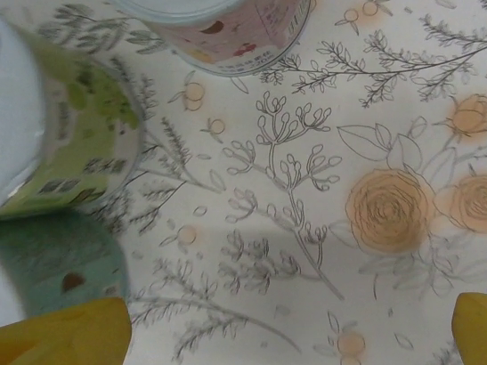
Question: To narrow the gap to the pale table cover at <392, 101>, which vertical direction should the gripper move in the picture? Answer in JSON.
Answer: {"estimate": "up"}

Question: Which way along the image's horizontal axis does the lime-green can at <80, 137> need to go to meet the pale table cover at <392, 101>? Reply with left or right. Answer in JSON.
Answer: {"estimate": "right"}

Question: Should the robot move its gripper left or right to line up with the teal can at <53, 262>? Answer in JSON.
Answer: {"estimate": "left"}

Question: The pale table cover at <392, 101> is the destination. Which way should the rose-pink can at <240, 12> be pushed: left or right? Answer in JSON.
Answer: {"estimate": "right"}

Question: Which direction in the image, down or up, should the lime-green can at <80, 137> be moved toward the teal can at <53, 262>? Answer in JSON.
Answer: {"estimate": "down"}

